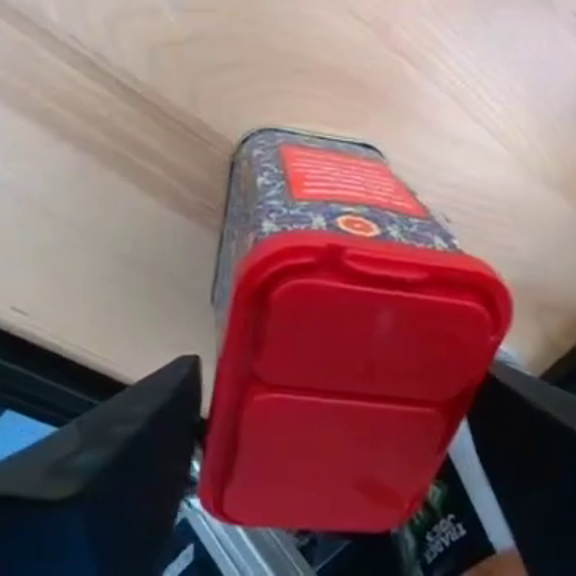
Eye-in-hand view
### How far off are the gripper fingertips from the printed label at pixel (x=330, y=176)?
4.5 centimeters

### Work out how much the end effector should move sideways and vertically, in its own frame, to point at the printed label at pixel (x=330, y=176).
left by 0.2 centimeters; up by 3.8 centimeters

